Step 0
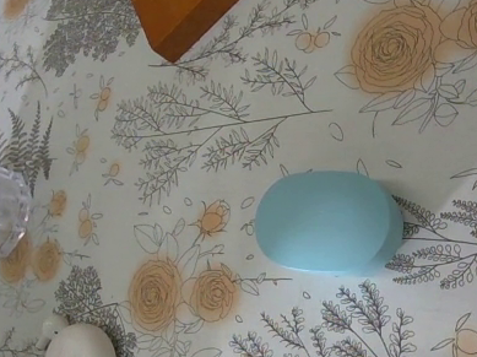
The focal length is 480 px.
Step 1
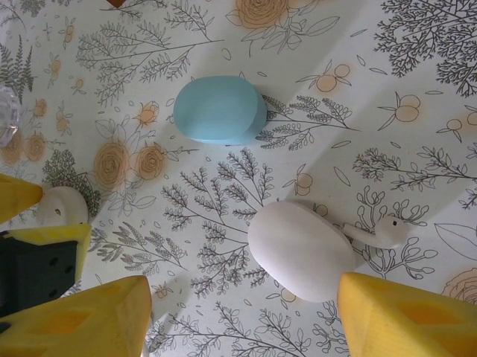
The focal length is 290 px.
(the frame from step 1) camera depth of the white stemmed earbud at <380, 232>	15 centimetres
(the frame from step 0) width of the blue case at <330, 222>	4 centimetres
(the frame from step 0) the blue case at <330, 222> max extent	6 centimetres
